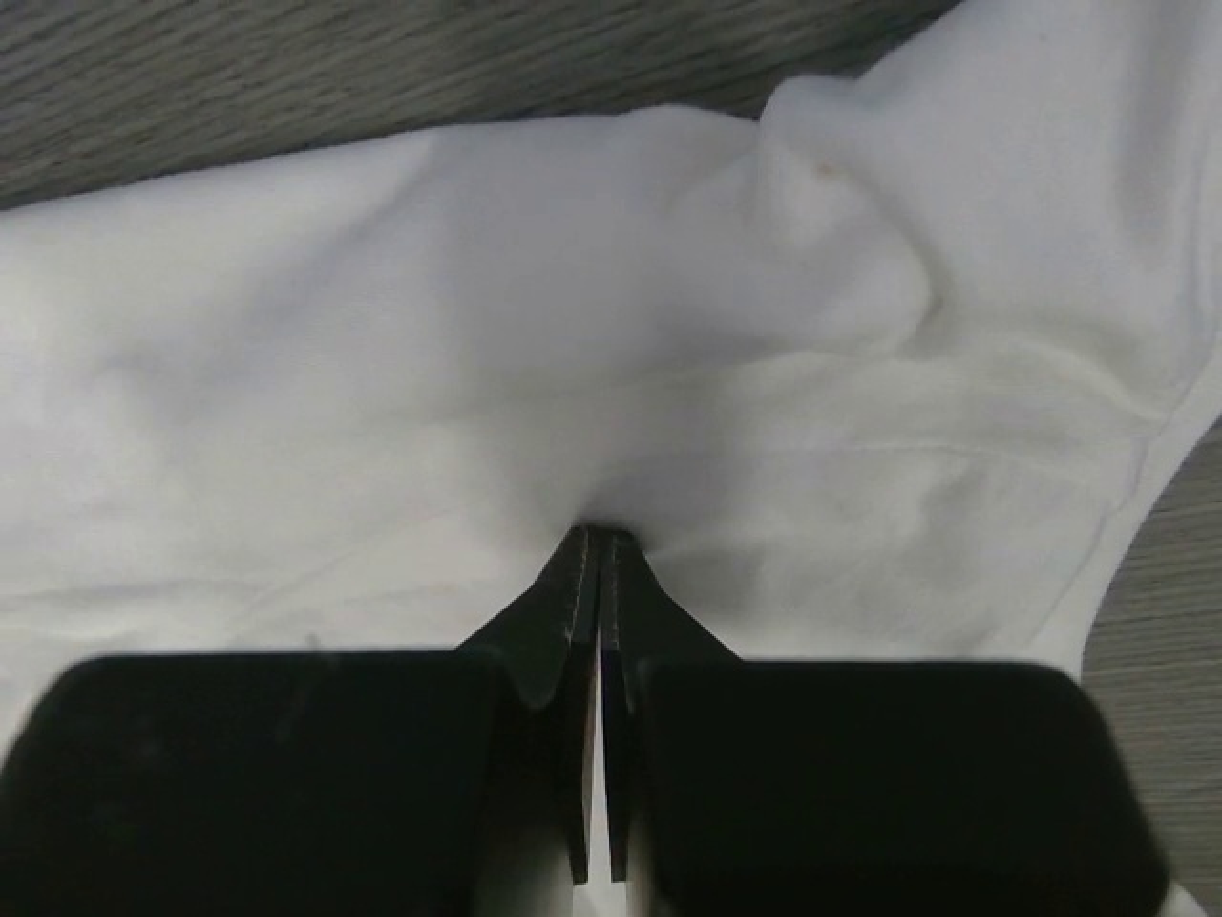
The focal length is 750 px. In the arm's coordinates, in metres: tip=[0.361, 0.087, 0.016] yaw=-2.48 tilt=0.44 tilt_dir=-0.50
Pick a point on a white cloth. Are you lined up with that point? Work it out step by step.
White cloth: pixel (871, 344)
Where the gripper would land: (599, 547)
Error right in the image ≈ 0.045 m
Error up in the image ≈ 0.048 m
Image right, in the arm's axes = (cos(yaw), sin(yaw)) = (cos(-2.48), sin(-2.48)) = (-0.789, -0.614)
Image up, in the arm's axes = (-sin(yaw), cos(yaw)) = (0.614, -0.789)
Move = error right × image right + error up × image up = 0.045 × (-0.789, -0.614) + 0.048 × (0.614, -0.789) = (-0.006, -0.066) m
Goal = tip + move = (0.361, 0.087) + (-0.006, -0.066) = (0.355, 0.021) m
Length of the move = √((-0.006)² + (-0.066)²) = 0.066 m
Lined up (within 0.02 m)? 0.066 ≥ 0.02, so no
